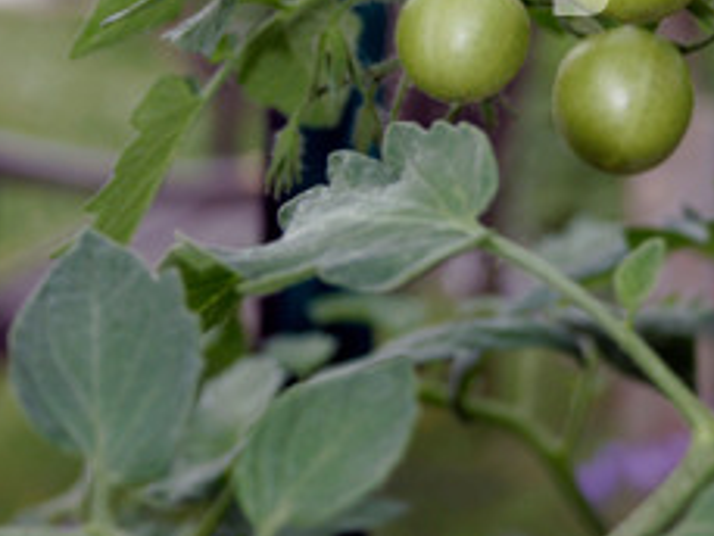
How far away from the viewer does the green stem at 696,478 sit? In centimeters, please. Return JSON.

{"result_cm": 38.9}

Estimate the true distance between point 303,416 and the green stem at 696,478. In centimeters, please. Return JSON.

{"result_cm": 7.1}

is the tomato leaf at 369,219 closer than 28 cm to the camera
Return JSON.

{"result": false}

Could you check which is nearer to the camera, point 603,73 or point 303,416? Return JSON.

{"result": "point 303,416"}

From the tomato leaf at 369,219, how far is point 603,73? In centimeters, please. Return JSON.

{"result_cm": 6.1}

